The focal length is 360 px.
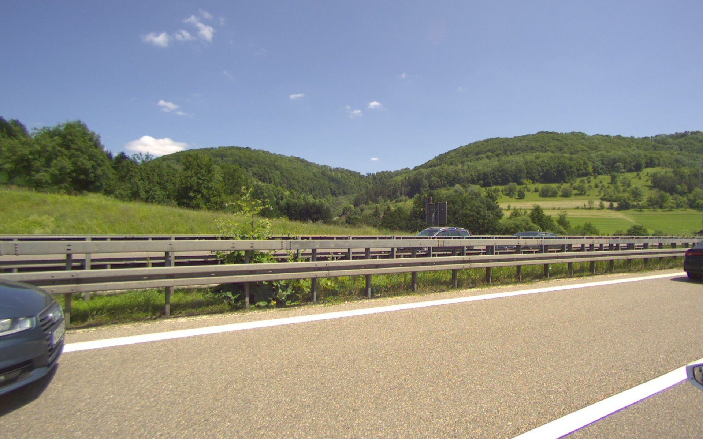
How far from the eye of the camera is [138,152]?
2111 inches

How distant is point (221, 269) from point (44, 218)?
23.7m

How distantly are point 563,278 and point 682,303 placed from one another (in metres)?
3.07

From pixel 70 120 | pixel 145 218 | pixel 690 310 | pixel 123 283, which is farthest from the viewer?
pixel 70 120

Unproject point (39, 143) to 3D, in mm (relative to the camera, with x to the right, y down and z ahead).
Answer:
(-37466, -8933, 42906)

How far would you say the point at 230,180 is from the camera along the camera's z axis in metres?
70.5

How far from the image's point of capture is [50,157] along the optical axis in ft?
144

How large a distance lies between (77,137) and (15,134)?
5870mm

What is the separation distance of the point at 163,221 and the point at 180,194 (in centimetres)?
3552

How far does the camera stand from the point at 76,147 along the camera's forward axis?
44669 millimetres

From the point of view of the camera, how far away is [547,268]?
462 inches

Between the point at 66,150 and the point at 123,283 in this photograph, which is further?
the point at 66,150

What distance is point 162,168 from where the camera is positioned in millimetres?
53193

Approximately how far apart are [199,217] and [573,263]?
24.9 metres

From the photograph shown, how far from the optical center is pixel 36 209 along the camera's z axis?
2351cm

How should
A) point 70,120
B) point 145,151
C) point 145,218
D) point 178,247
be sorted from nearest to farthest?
point 178,247
point 145,218
point 70,120
point 145,151

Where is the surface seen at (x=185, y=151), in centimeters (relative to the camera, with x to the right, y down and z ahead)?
(-2752, -1102, 5866)

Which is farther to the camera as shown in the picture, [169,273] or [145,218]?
[145,218]

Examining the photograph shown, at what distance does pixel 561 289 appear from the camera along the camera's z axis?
27.4 feet

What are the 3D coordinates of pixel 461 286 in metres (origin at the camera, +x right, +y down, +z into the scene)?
(2.75, 1.59, 9.23)

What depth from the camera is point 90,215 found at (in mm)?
24407

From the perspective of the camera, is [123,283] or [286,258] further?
[286,258]

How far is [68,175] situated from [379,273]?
50.2 meters
